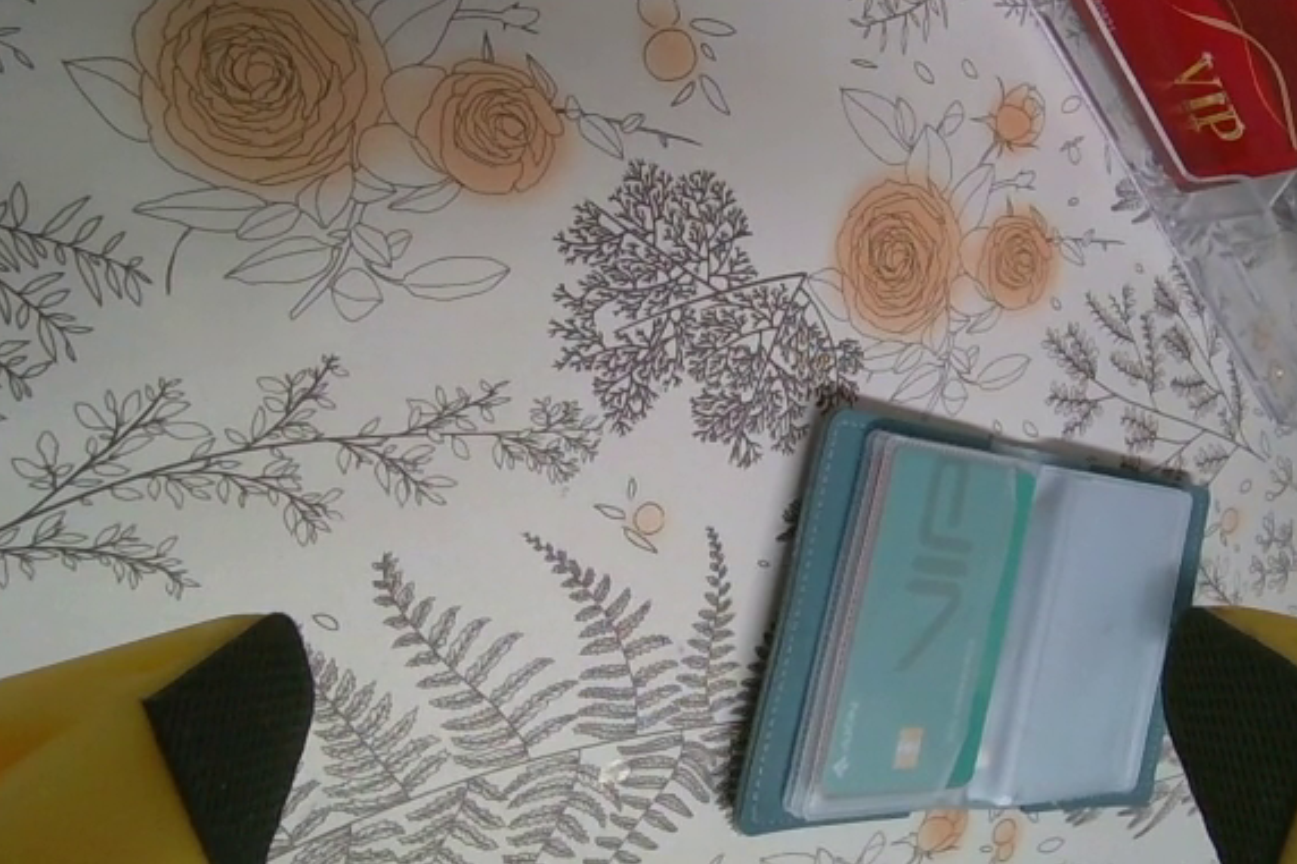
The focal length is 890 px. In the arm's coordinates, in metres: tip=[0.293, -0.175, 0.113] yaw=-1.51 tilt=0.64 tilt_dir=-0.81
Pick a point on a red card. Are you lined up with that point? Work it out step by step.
Red card: pixel (1232, 10)
Where the gripper would land if lowered vertically: (490, 478)
Gap right in the image ≈ 0.183 m
Gap up in the image ≈ 0.108 m
Image right, in the arm's axes = (cos(yaw), sin(yaw)) = (cos(-1.51), sin(-1.51)) = (0.061, -0.998)
Image up, in the arm's axes = (-sin(yaw), cos(yaw)) = (0.998, 0.061)
Move = gap right × image right + gap up × image up = 0.183 × (0.061, -0.998) + 0.108 × (0.998, 0.061) = (0.119, -0.176) m
Goal = tip + move = (0.293, -0.175) + (0.119, -0.176) = (0.412, -0.351) m
Length of the move = √(0.119² + (-0.176)²) = 0.212 m
Lined up (within 0.02 m)? 0.212 ≥ 0.02, so no
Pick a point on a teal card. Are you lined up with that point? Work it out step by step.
Teal card: pixel (923, 627)
Where the gripper would land if lowered vertically: (490, 478)
Gap right in the image ≈ 0.107 m
Gap up in the image ≈ -0.050 m
Image right, in the arm's axes = (cos(yaw), sin(yaw)) = (cos(-1.51), sin(-1.51)) = (0.061, -0.998)
Image up, in the arm's axes = (-sin(yaw), cos(yaw)) = (0.998, 0.061)
Move = gap right × image right + gap up × image up = 0.107 × (0.061, -0.998) + (-0.050) × (0.998, 0.061) = (-0.043, -0.110) m
Goal = tip + move = (0.293, -0.175) + (-0.043, -0.110) = (0.250, -0.285) m
Length of the move = √((-0.043)² + (-0.110)²) = 0.118 m
Lined up (within 0.02 m)? 0.118 ≥ 0.02, so no
